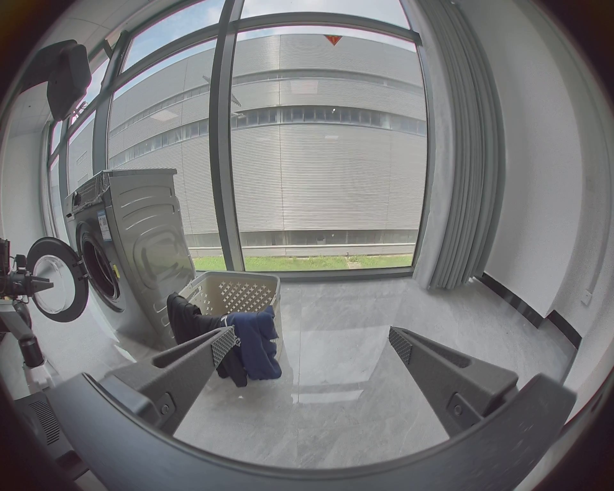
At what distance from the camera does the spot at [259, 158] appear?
98.4 centimetres

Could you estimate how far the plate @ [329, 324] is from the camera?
not in the image

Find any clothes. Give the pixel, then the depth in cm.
[246, 341], 42.3 centimetres

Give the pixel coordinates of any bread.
not in frame

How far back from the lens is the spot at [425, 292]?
104.7 centimetres

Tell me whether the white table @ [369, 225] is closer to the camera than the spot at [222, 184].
not in view

